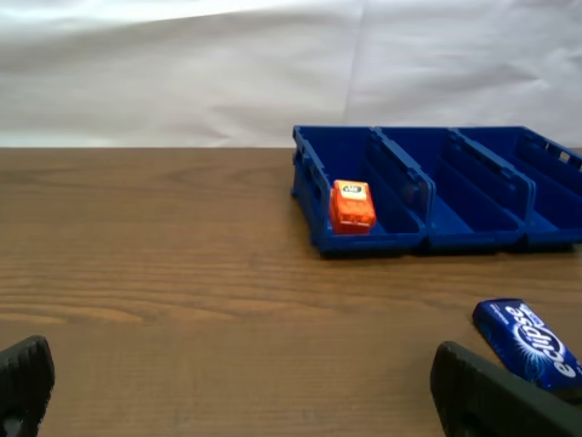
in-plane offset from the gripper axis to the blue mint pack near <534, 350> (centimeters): right by 20.0, then down by 12.7
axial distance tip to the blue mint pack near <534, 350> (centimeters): 14.4
